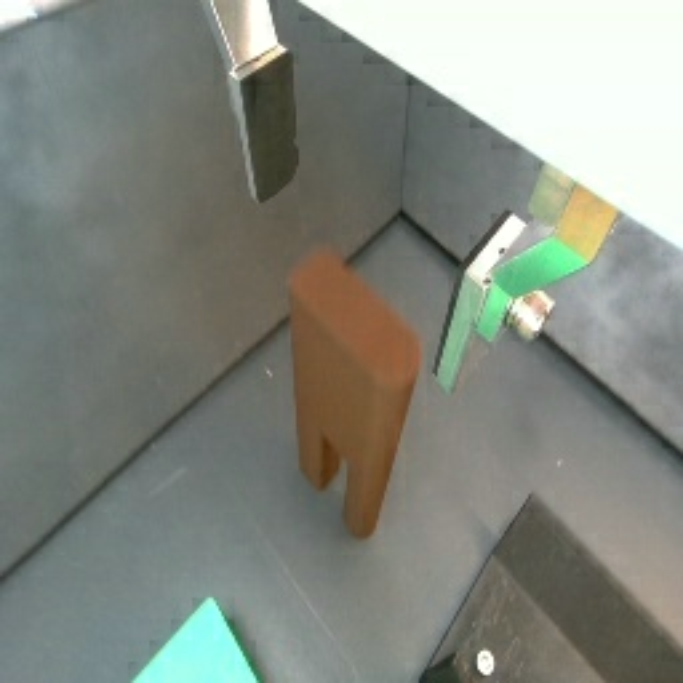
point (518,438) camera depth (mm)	319
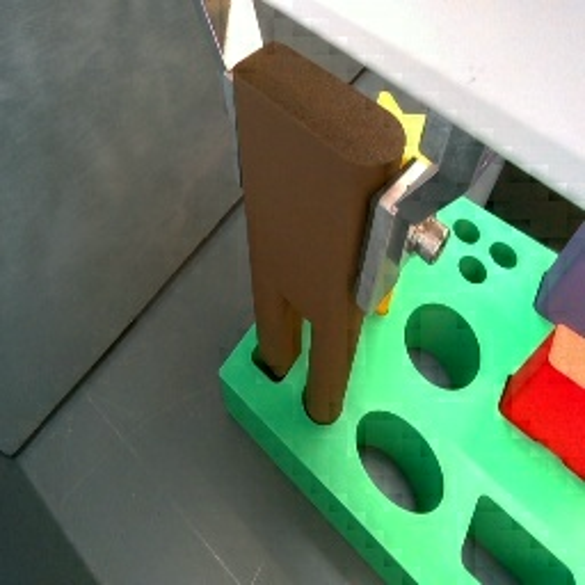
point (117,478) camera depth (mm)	255
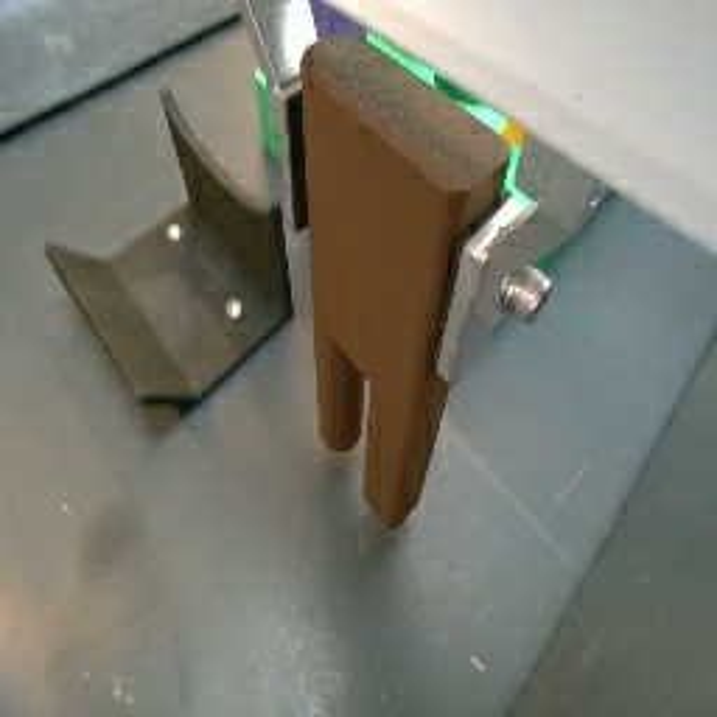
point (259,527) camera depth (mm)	241
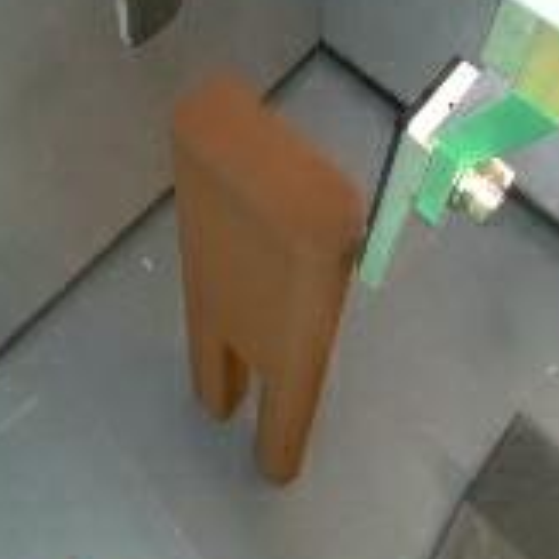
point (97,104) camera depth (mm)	297
